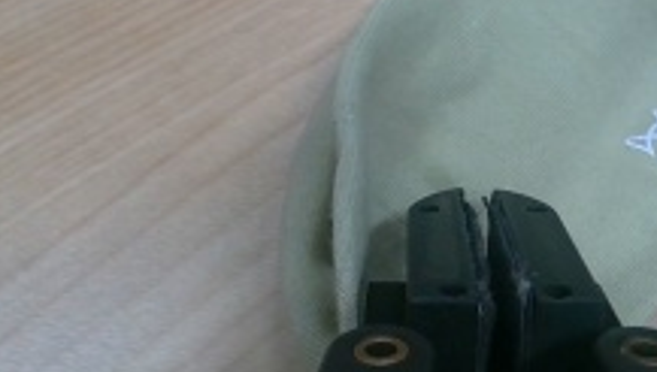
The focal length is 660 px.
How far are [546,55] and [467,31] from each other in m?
0.01

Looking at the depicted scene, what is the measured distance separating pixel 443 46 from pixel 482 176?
2.6 centimetres

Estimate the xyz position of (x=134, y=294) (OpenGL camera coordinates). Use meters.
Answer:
(-0.031, -0.018, -0.112)

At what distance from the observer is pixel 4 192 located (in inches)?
4.77

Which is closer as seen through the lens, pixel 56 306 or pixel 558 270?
pixel 558 270

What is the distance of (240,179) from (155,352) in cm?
3.3

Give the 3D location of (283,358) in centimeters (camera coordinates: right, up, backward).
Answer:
(-0.7, -2.8, -10.7)

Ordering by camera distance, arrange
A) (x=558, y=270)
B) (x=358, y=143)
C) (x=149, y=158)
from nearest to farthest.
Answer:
(x=558, y=270), (x=358, y=143), (x=149, y=158)

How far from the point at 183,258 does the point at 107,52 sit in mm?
46

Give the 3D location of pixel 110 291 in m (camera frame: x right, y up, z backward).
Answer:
(-0.035, -0.018, -0.113)

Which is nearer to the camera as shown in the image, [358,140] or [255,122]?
[358,140]

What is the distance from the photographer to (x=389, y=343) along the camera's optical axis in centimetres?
7.0

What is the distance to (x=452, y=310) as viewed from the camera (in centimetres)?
7.3

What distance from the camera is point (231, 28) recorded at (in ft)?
0.45

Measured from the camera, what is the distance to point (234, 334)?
0.358ft

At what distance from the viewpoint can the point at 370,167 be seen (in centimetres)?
10.4

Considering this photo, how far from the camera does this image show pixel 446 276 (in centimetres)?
7.7

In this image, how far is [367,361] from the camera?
0.07 meters

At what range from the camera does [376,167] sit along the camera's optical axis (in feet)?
0.34

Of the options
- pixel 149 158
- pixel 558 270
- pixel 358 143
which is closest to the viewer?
pixel 558 270

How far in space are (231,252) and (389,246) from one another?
3.0 cm

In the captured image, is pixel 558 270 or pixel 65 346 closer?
pixel 558 270

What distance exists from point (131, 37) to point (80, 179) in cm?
3.1
